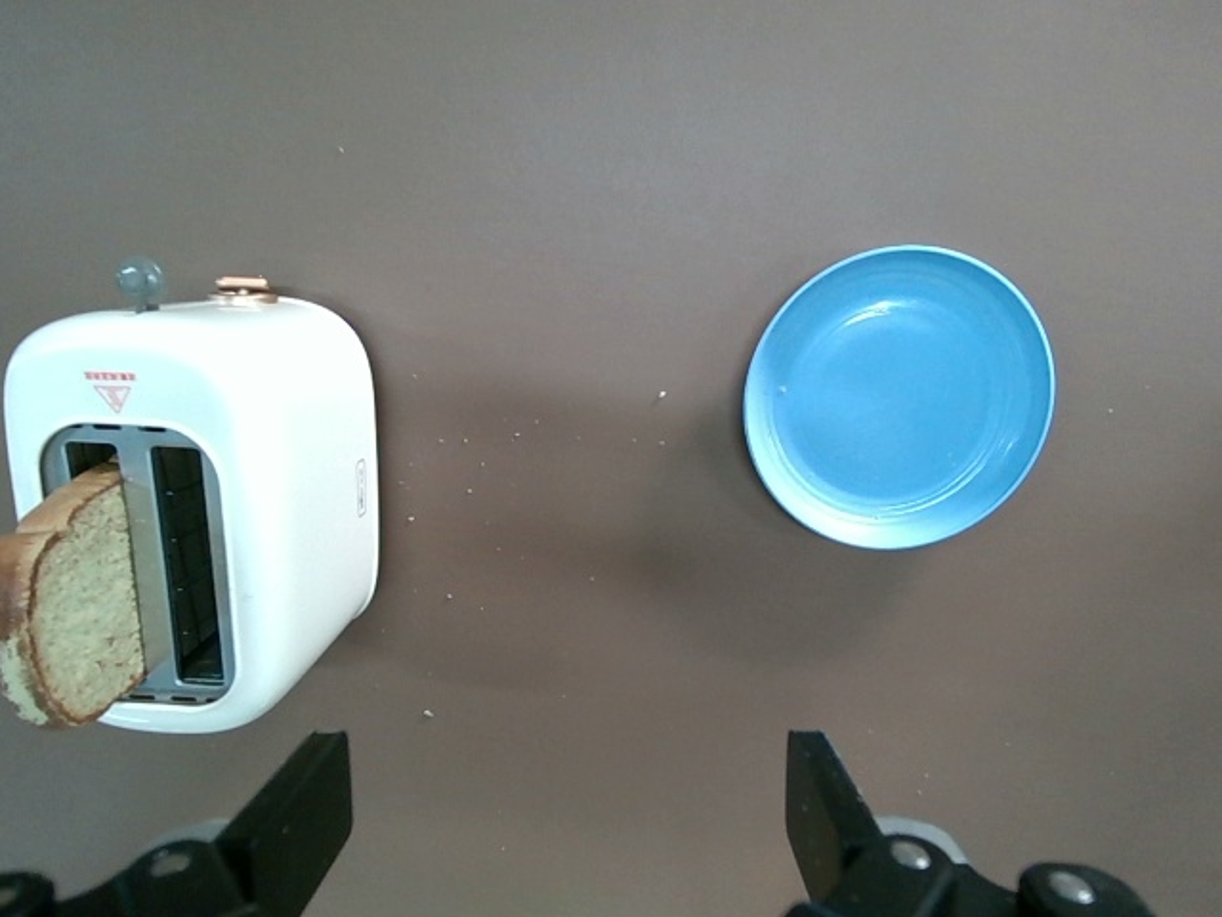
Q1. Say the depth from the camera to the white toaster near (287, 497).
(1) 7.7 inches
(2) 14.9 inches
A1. (2) 14.9 inches

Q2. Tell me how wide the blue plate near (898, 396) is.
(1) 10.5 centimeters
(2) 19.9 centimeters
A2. (2) 19.9 centimeters

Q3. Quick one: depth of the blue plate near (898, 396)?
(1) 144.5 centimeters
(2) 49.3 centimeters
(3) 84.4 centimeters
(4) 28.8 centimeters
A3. (2) 49.3 centimeters

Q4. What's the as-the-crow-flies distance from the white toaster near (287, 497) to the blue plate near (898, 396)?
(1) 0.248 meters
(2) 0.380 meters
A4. (2) 0.380 meters

